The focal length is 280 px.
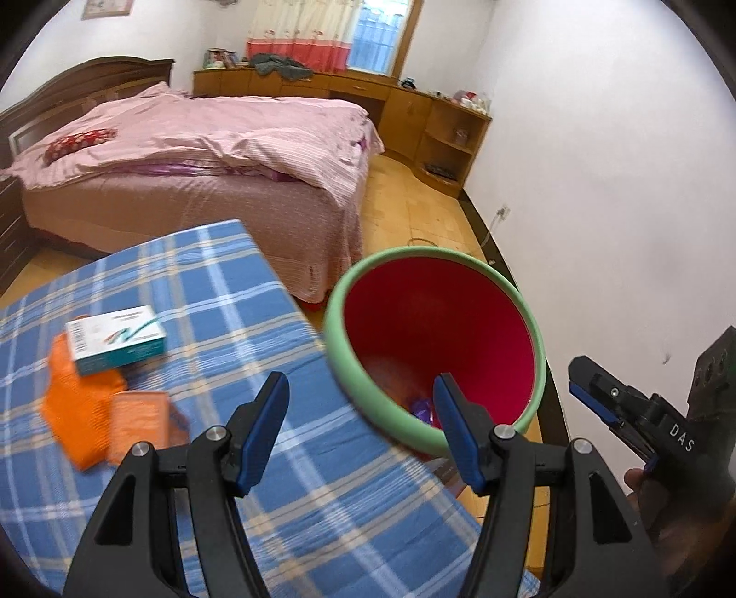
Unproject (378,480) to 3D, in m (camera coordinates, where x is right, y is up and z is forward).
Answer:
(0.010, -0.125, 0.173)

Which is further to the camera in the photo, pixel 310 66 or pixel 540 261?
pixel 310 66

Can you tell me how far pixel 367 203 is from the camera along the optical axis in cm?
176.0

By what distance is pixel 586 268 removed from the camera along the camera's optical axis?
0.817 metres

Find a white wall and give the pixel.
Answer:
(598,184)

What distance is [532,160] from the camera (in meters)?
1.214

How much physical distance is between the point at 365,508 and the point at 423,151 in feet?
9.076

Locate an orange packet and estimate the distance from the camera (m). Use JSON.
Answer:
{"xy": [137, 426], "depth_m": 0.116}

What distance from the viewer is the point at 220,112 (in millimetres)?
1151

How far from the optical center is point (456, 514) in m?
0.158

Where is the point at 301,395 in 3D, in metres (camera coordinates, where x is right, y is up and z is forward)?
(-0.049, -0.071, 0.208)

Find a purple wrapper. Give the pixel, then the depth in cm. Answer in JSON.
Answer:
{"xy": [421, 407], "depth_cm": 44.6}

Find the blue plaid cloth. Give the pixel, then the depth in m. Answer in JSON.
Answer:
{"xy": [220, 295], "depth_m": 0.260}

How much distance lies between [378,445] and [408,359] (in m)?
0.269

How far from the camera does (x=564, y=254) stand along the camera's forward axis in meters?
0.952

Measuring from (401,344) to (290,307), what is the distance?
0.707 feet

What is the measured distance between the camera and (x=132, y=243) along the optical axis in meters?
0.756

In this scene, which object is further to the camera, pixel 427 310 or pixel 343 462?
pixel 427 310

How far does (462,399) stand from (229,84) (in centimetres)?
354.4

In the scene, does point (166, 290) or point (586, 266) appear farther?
point (586, 266)

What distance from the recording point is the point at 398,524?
0.150 meters
